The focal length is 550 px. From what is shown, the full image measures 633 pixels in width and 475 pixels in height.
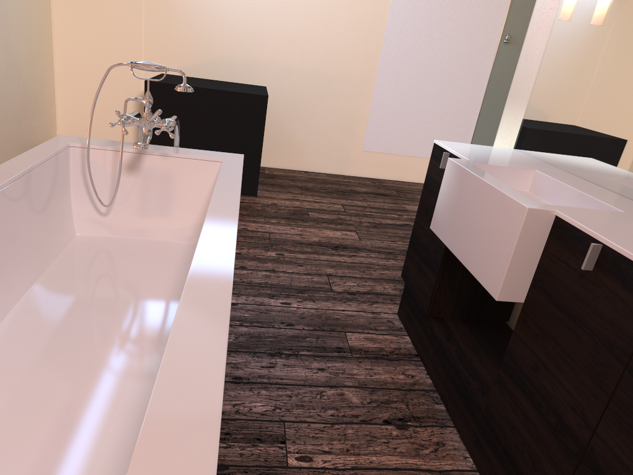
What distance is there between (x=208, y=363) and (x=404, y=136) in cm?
477

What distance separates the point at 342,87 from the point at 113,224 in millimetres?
3315

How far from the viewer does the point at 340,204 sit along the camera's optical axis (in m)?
4.41

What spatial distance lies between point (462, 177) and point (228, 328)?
3.55ft

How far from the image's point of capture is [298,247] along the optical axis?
3.35m

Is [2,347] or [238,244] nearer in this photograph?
[2,347]

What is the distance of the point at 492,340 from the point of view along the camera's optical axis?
2102 mm

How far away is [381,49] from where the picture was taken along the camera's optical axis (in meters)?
5.01

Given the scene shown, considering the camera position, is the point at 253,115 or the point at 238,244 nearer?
the point at 238,244

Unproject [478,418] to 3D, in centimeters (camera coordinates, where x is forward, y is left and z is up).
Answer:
(175, -52, -51)

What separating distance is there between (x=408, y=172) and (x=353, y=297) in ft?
9.88

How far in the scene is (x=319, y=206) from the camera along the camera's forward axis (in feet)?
14.0

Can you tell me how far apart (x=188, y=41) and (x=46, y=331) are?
12.7 ft

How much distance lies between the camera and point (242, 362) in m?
2.11

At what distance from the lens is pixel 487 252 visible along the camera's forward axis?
5.12 feet

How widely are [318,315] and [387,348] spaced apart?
38 cm

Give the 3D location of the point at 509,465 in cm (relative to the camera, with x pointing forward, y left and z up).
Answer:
(155, -55, -58)

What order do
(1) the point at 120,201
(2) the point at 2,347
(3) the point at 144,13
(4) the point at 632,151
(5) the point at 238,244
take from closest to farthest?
(2) the point at 2,347
(4) the point at 632,151
(1) the point at 120,201
(5) the point at 238,244
(3) the point at 144,13

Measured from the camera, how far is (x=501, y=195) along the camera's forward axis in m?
1.51

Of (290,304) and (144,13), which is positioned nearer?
(290,304)

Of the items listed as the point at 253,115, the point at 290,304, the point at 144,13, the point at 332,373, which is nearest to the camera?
the point at 332,373

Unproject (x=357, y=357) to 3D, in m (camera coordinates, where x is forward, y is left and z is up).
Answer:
(2.26, -0.17, -0.40)

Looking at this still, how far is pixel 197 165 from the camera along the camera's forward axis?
235cm
